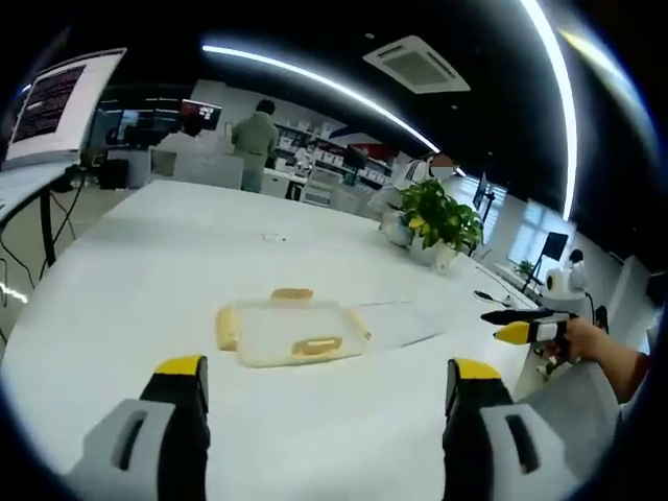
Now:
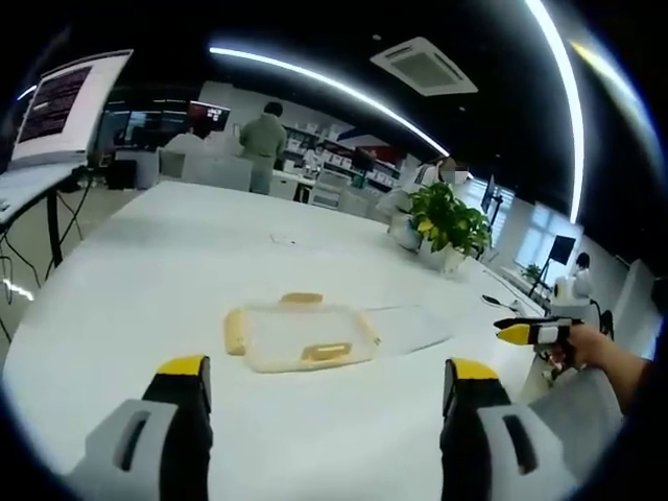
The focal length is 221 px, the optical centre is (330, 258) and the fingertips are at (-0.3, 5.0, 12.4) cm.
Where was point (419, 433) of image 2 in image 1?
[416, 429]
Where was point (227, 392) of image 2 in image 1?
[220, 388]
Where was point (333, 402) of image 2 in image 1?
[324, 396]
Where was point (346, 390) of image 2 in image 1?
[337, 385]
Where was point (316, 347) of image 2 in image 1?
[307, 341]
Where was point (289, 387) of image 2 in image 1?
[281, 382]
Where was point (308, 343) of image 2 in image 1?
[299, 338]
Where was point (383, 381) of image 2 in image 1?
[374, 375]
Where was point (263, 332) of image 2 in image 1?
[255, 328]
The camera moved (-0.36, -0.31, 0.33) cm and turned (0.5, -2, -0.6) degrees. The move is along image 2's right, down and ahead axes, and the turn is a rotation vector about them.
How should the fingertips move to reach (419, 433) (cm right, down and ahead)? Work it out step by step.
Match in image 1: (416, 429)
Lens distortion: too large to triangulate
Depth ≈ 16.6 cm
Right of the camera ≈ 9.5 cm
Down from the camera ≈ 18.7 cm
From the fingertips = (right, down, depth) − fingertips = (9.5, 18.7, 16.6) − (-0.3, 5.0, 12.4) = (9.8, 13.7, 4.2) cm
Between the fingers? no
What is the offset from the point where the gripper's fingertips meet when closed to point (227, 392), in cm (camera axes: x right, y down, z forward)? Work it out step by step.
Match in image 1: (220, 388)
Lens distortion: too large to triangulate
Depth ≈ 15.8 cm
Right of the camera ≈ -9.4 cm
Down from the camera ≈ 12.2 cm
From the fingertips = (right, down, depth) − fingertips = (-9.4, 12.2, 15.8) − (-0.3, 5.0, 12.4) = (-9.1, 7.2, 3.4) cm
Between the fingers? no
